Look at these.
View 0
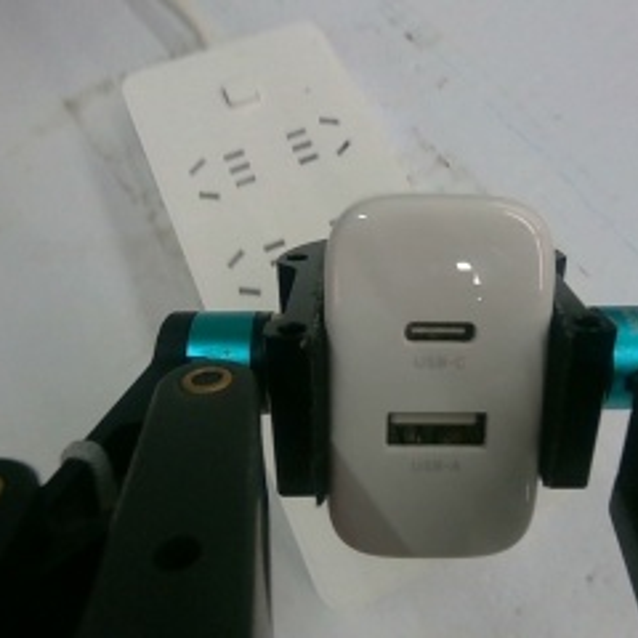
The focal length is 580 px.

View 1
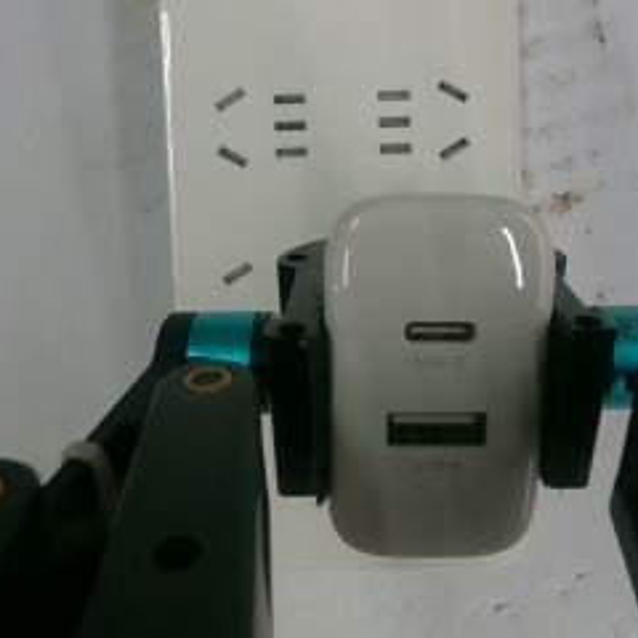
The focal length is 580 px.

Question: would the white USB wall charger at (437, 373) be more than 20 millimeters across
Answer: yes

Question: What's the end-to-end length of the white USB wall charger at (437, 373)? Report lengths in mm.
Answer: 60 millimeters

